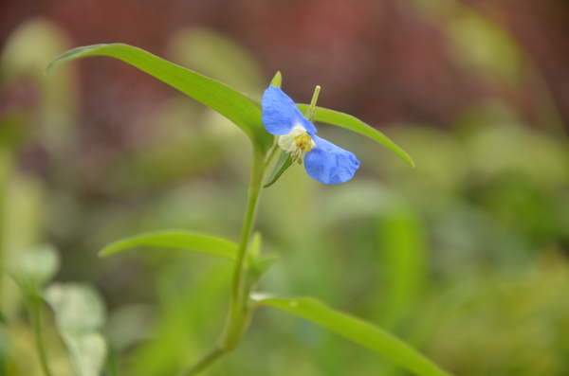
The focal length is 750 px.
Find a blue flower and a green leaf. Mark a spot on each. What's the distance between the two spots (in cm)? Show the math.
Blue flower: pixel (305, 140), depth ≈ 14.8 cm
Green leaf: pixel (186, 85), depth ≈ 14.8 cm
Difference across the image ≈ 2.6 cm
Depth difference = 14.8 - 14.8 = 0.0 cm
Total distance = sqrt(difference across the image^2 + depth difference^2) = sqrt(2.6^2 + 0.0^2) = 2.6 cm
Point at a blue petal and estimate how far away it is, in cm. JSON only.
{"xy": [282, 113], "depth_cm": 14.3}
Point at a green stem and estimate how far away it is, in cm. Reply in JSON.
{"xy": [239, 278], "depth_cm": 16.5}
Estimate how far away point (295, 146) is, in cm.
14.7
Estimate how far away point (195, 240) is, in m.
0.169
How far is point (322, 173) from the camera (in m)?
0.146
